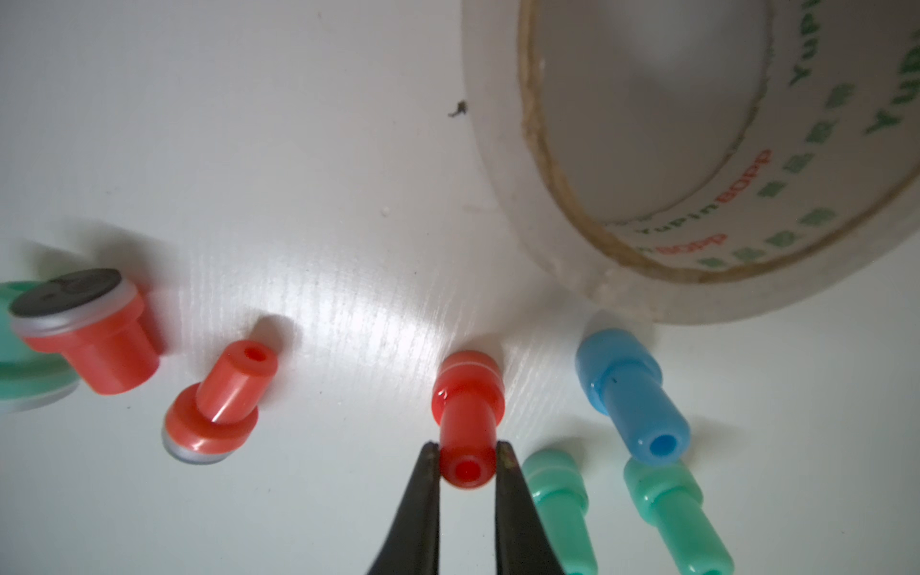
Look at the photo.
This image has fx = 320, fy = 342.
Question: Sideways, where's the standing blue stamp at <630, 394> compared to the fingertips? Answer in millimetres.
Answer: Roughly 51 mm to the right.

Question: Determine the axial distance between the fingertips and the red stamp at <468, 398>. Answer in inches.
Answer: About 0.5 in along the axis.

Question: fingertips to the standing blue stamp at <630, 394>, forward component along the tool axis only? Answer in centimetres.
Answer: It's 1.4 cm.

